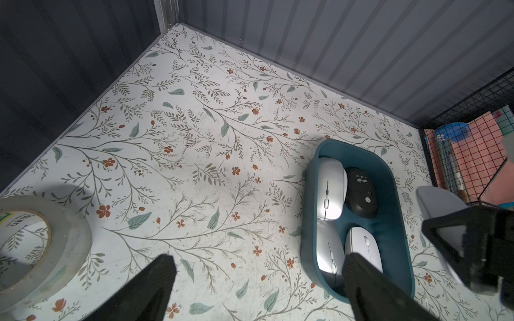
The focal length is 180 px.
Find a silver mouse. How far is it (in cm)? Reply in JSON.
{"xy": [329, 244], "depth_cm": 29.5}
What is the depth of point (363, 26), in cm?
41.8
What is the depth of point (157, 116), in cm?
35.2
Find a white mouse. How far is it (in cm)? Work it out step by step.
Pixel: (332, 177)
Endpoints: (331, 219), (333, 158)
Apparent size = sqrt((333 - 331)^2 + (219 - 158)^2) = 61 px
Actual size: about 10.4 cm
Depth = focal length * actual size / apparent size = 180 * 10.4 / 61 = 30.7 cm
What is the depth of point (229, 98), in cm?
41.4
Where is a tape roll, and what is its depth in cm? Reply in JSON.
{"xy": [59, 263], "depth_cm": 19.9}
